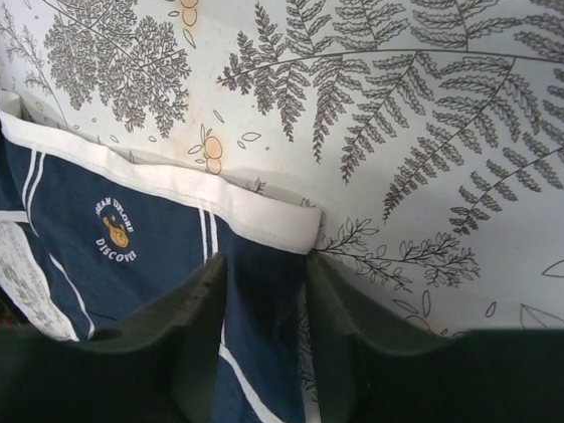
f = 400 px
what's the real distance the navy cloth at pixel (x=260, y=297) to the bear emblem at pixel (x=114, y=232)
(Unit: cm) 10.8
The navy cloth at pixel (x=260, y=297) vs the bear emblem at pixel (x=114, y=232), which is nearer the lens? navy cloth
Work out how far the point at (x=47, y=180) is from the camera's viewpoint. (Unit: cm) 23.6
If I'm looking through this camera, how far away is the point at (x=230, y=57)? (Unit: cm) 14.8
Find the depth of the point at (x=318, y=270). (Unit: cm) 12.5
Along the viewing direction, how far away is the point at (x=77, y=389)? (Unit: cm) 4.2
